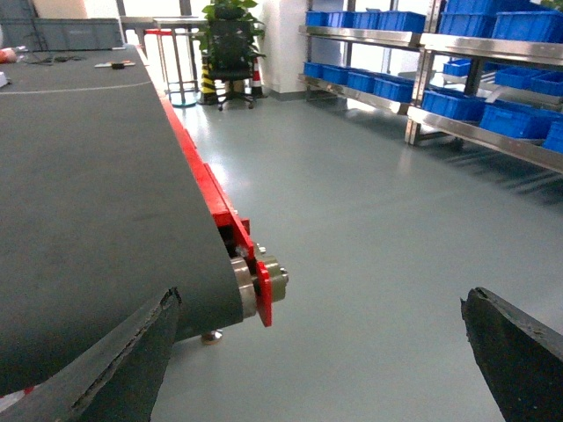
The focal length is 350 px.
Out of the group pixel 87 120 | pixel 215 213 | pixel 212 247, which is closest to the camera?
pixel 212 247

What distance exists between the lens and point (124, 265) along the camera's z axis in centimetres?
46.3

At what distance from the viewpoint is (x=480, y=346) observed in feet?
0.303

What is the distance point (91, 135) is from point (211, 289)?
702mm

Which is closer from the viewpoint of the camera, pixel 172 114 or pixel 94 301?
pixel 94 301

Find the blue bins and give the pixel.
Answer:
[518,114]

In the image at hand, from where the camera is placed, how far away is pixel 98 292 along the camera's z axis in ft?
1.382

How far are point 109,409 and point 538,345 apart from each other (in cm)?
8.9

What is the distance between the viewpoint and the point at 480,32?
7.769 ft

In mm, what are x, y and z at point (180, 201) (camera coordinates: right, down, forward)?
(-181, -29, 610)

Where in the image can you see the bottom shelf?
(493, 138)

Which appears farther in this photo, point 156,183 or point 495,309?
point 156,183

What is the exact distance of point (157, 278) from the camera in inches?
17.43

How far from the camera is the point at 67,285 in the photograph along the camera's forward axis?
42.9cm

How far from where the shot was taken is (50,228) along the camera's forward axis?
534mm

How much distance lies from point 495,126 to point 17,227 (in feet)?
8.954

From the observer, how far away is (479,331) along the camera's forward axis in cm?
9.3

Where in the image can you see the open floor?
(369,229)

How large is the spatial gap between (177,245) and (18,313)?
0.625 feet

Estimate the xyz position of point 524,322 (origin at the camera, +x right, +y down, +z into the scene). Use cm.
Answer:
(6.4, 2.8, 9.3)
